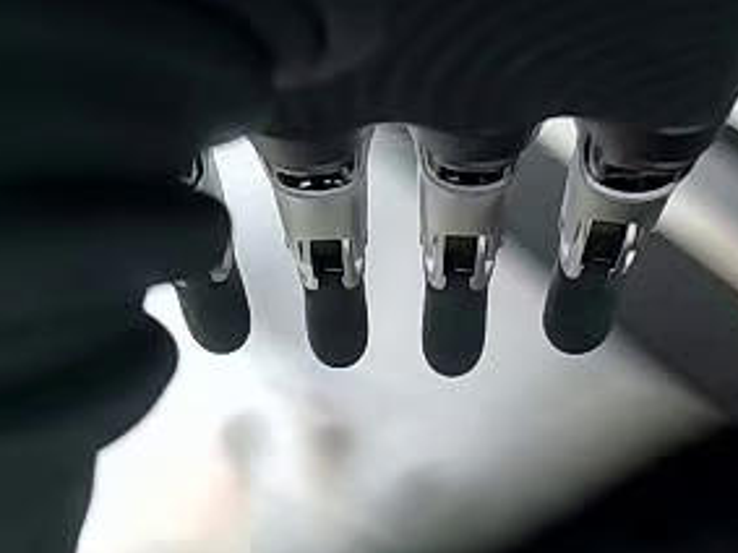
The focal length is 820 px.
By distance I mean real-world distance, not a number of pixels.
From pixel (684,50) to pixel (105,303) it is 6 centimeters.
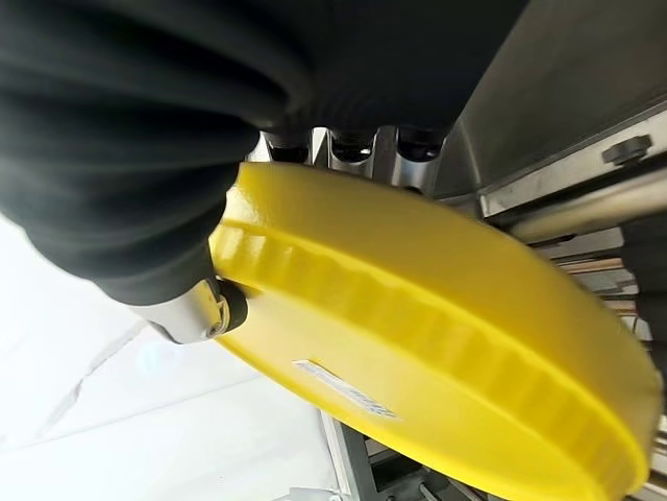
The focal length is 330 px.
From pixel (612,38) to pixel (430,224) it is 14 centimeters.
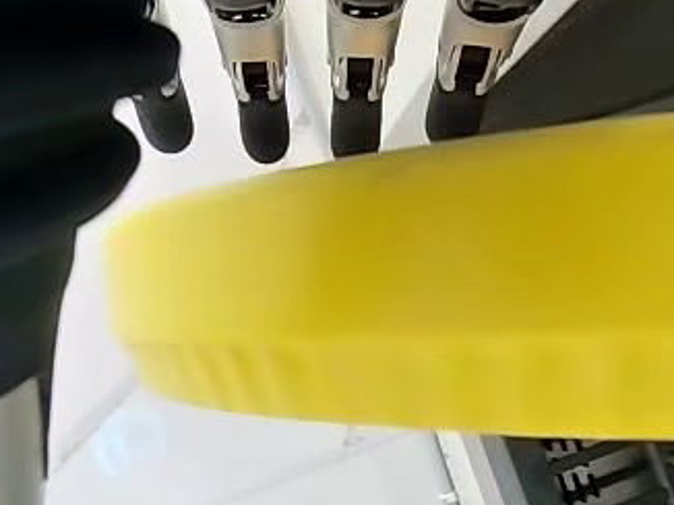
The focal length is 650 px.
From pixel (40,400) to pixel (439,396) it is 6 centimeters.
